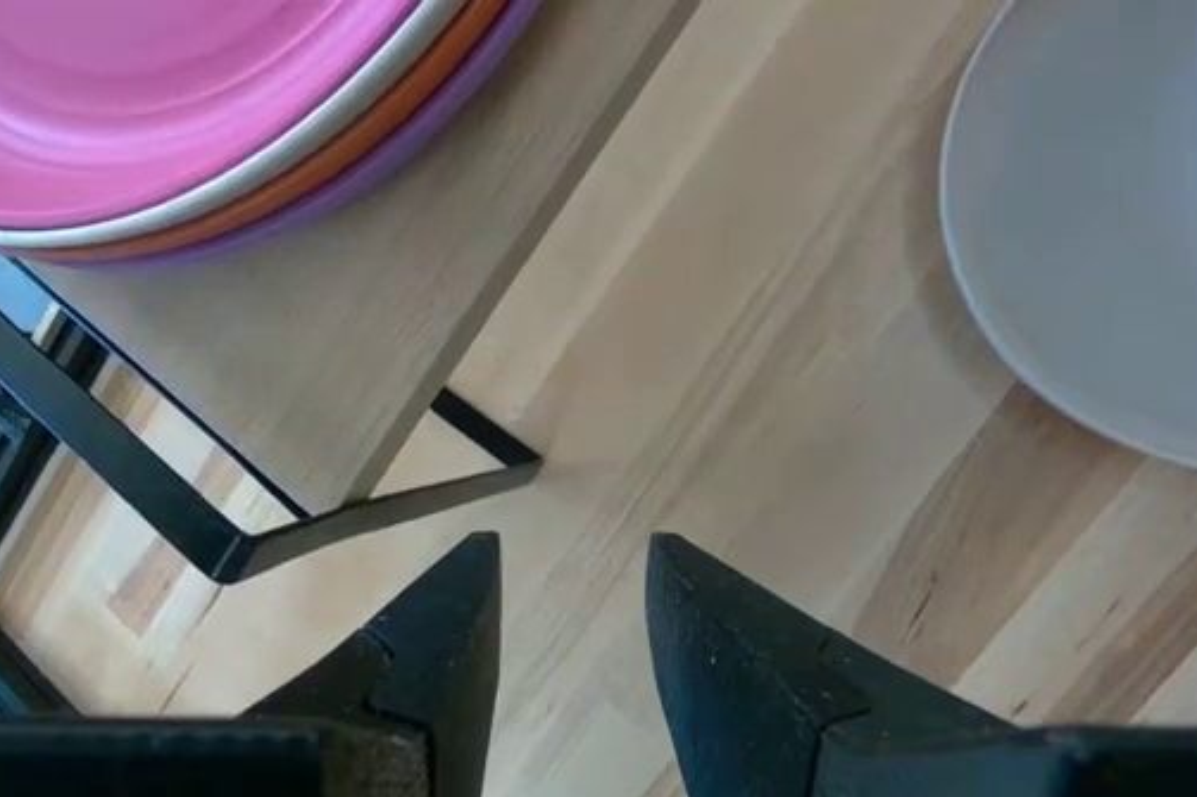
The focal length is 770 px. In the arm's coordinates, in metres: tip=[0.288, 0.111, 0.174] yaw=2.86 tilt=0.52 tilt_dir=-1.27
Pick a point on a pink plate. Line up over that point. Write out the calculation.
Pink plate: pixel (108, 108)
Where the gripper would land: (696, 526)
Gap right in the picture ≈ -0.087 m
Gap up in the picture ≈ 0.081 m
Picture right, in the arm's axes = (cos(yaw), sin(yaw)) = (cos(2.86), sin(2.86)) = (-0.961, 0.278)
Picture up, in the arm's axes = (-sin(yaw), cos(yaw)) = (-0.278, -0.961)
Move = gap right * picture right + gap up * picture up = -0.087 * (-0.961, 0.278) + 0.081 * (-0.278, -0.961) = (0.061, -0.102) m
Target = tip + move = (0.288, 0.111) + (0.061, -0.102) = (0.349, 0.009) m
Distance to move = sqrt(0.061^2 + (-0.102)^2) = 0.119 m
Lined up to begin with (within 0.02 m)? 0.119 >= 0.02, so no
